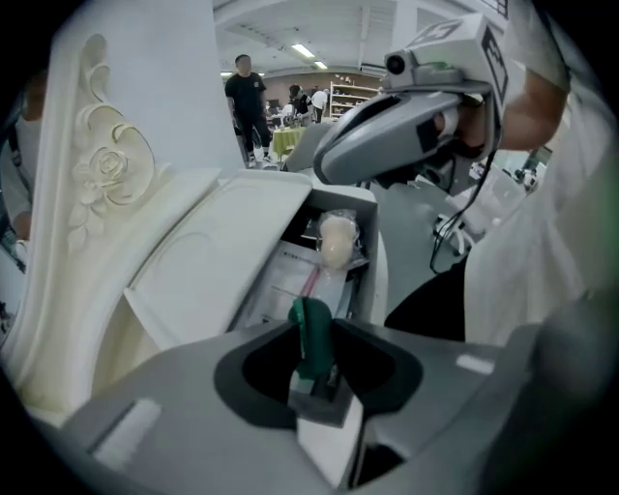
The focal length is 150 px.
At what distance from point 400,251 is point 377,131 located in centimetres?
150.7

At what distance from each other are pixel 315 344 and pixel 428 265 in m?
1.606

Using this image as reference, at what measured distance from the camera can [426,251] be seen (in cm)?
130.2

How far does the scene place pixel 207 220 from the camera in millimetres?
161

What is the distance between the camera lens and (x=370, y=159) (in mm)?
71

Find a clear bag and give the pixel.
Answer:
(337, 239)

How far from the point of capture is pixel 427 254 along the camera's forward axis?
127.9cm

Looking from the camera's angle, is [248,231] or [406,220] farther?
[406,220]

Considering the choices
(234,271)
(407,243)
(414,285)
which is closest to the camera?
(234,271)

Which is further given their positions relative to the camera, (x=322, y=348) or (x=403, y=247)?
(x=403, y=247)

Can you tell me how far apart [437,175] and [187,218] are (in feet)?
0.982

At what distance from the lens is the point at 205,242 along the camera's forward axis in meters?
0.141

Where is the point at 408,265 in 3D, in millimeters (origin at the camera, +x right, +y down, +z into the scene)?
(903, 165, 1226)

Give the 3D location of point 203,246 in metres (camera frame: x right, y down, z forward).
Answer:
(-0.120, -0.002, 0.138)

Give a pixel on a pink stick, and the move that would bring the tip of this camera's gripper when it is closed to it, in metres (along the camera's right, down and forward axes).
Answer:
[310,282], offset (-0.010, -0.014, 0.052)

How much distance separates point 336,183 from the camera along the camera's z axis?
0.085 m

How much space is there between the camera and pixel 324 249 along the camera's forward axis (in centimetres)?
15.4

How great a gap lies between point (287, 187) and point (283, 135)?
292.9cm

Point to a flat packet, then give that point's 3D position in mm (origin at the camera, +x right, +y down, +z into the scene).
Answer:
(285, 290), at (-31, 49, 161)

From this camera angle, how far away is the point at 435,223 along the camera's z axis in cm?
150.2
